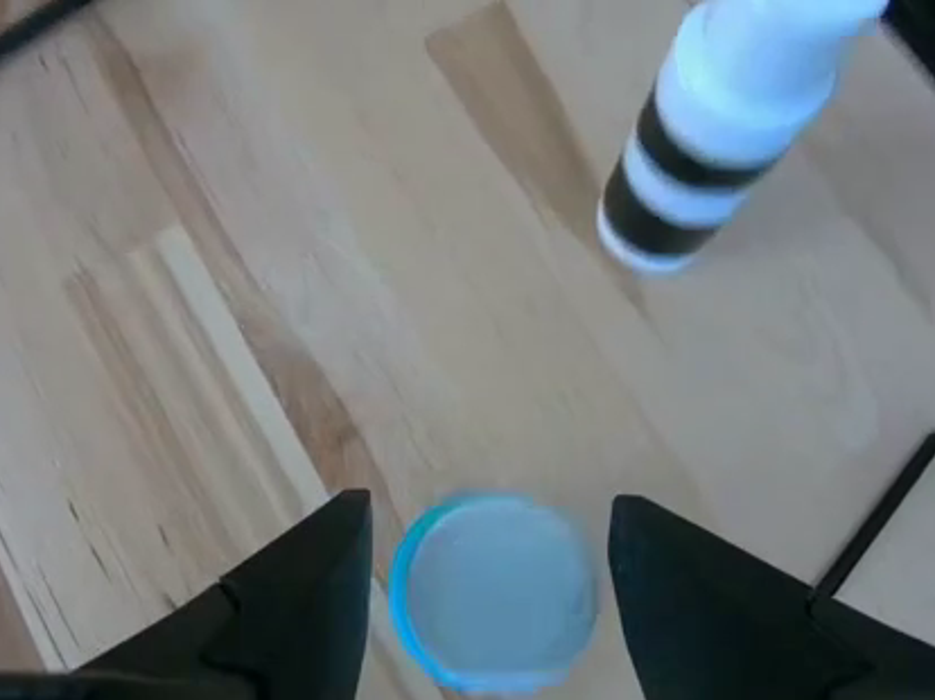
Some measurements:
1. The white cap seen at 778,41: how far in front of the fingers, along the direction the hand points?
4.6 centimeters
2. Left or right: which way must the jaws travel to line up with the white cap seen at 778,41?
right
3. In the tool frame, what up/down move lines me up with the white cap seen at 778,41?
up: 7.3 centimeters
